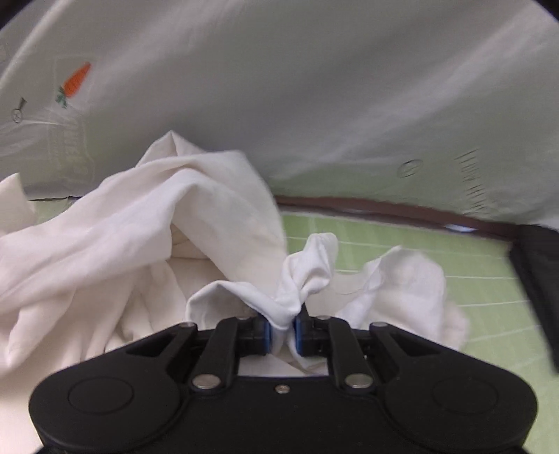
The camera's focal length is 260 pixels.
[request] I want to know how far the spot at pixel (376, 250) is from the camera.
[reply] Somewhere near 31.7 cm.
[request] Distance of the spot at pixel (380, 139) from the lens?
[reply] Depth: 25.4 cm.
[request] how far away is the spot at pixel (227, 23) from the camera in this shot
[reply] Depth: 18.1 cm.
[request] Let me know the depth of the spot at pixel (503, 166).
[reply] Approximately 25.8 cm.
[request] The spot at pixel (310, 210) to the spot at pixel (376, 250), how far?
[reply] Around 10.0 cm, point to point.
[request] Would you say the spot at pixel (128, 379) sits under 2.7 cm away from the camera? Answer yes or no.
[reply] No.
